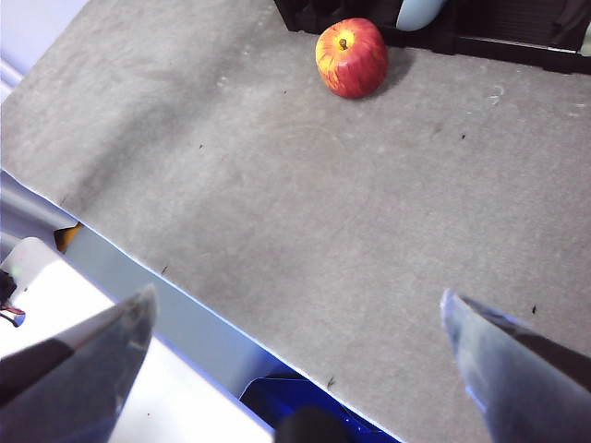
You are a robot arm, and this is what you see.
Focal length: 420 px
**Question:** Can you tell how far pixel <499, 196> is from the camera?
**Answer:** 13.7 inches

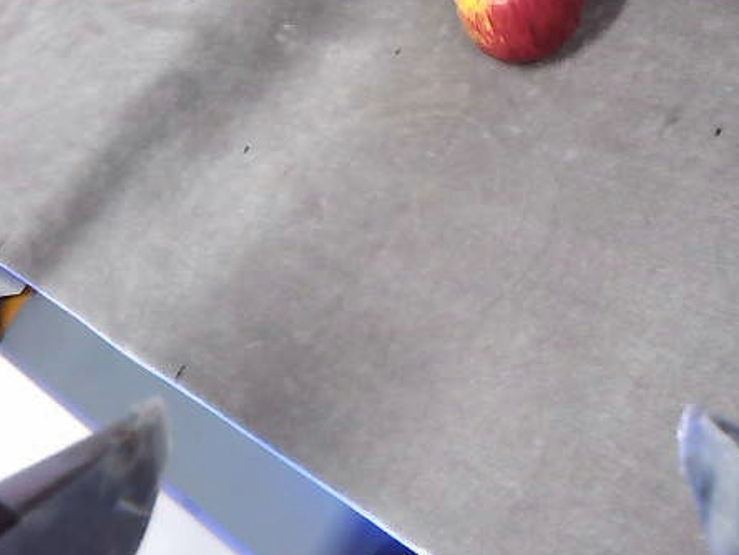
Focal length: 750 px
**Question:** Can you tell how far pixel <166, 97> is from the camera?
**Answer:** 22.8 inches

